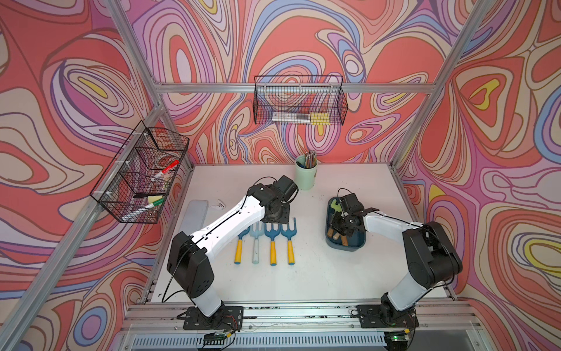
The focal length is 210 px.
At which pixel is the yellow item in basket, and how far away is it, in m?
(324, 117), 0.929 m
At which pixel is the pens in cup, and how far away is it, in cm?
(310, 157), 101.1 cm
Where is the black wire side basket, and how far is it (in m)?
(133, 189), 0.752 m
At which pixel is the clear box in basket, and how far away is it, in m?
(293, 118), 0.836 m
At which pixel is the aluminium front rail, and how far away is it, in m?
(324, 325), 0.743 m
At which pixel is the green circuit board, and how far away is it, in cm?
(217, 337), 71.5 cm
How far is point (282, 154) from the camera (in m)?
1.225
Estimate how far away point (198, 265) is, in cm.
41.9
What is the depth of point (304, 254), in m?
0.906
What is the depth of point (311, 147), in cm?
119.1
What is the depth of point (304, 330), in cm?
73.2
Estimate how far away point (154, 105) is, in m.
0.935
